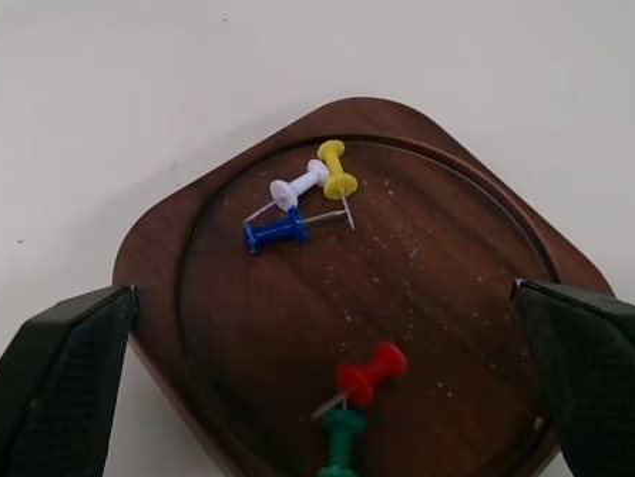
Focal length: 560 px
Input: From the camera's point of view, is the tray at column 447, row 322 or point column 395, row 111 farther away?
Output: point column 395, row 111
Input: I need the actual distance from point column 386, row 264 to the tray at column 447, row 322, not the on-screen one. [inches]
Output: 0.8 in
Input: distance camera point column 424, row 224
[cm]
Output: 13.5 cm
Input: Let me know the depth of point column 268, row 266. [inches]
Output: 4.9 in
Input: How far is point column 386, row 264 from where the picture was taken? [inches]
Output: 5.1 in
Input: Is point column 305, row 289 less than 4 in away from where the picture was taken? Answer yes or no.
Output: no
